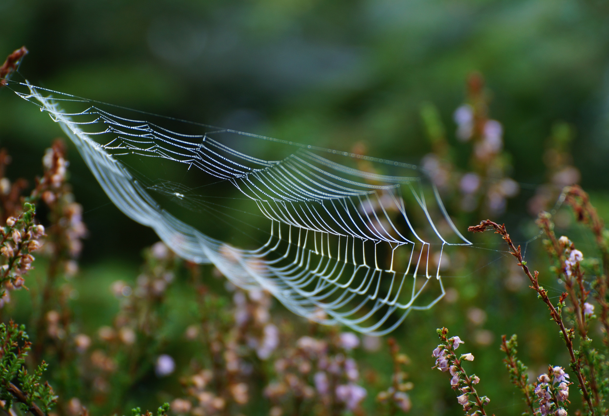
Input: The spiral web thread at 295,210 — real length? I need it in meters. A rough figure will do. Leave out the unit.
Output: 0.15
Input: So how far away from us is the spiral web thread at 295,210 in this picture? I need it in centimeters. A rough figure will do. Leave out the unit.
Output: 17
